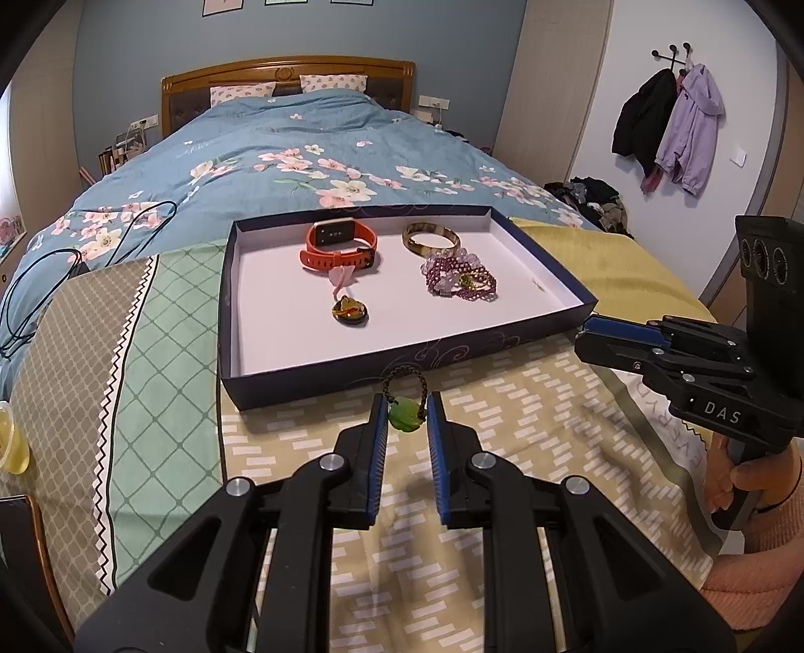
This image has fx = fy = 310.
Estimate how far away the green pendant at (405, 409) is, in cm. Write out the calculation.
Real size ~ 1.5 cm
Edges: (405, 397), (405, 432)
Size in the image = 432 - 397 = 35 px
Depth = focal length * real size / size in the image = 310 * 1.5 / 35 = 13.3 cm
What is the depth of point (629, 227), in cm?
136.8
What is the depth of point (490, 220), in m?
0.364
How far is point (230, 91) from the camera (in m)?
1.277
